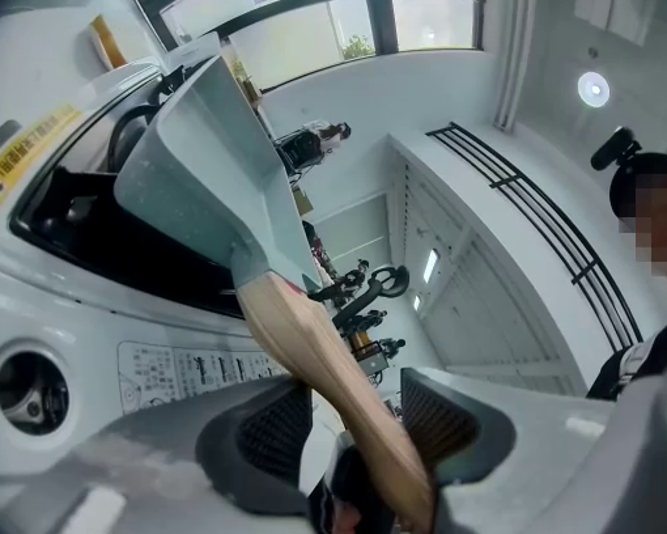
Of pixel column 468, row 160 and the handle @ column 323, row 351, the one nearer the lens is the handle @ column 323, row 351.
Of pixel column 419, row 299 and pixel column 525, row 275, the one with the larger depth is pixel column 419, row 299.
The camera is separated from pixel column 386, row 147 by 2.89 m.
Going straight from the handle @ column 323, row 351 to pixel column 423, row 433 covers 0.06 m.
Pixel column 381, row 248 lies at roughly 5.14 m from the camera.
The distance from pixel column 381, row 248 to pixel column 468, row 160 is 3.11 m.
